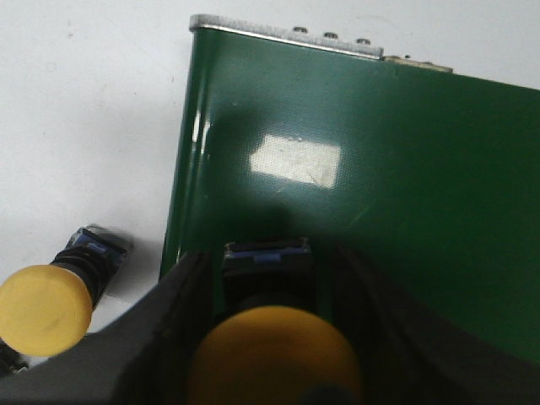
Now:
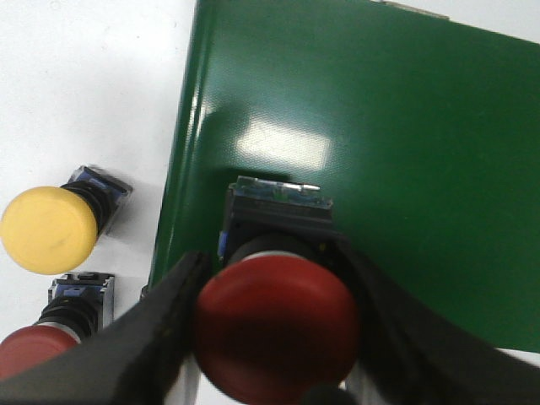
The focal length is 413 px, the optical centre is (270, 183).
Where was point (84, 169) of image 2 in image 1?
[83, 231]
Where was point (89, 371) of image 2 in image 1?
on the gripper
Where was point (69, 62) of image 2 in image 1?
[66, 122]
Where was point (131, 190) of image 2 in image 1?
[131, 249]
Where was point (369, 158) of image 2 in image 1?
[374, 219]
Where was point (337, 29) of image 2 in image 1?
[334, 89]
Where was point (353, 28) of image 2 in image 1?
[351, 86]
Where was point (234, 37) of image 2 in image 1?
[227, 103]
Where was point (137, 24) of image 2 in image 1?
[133, 80]
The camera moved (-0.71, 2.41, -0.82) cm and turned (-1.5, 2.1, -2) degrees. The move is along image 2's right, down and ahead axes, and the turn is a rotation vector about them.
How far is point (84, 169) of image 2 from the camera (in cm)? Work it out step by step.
Match in image 1: (83, 231)
Lens distortion: small
With the camera's turn undone = (83, 231) rotated by (1.5, -2.1, 2) degrees = (64, 214)
Parallax in y = 214 - 169 = 45 px
Pixels from centre = 214 - 183 = 31 px
Depth = (focal length * move down - pixels from centre * move ahead) / parallax = (413 * 2.41 - 31 * (-0.82)) / 45 = (995.33 - (-25.42)) / 45 = 1020.75 / 45 = 22.7 cm
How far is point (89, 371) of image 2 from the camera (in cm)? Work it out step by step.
Match in image 1: it moves with the camera, so can't triangulate
Estimated depth ≈ 6.2 cm
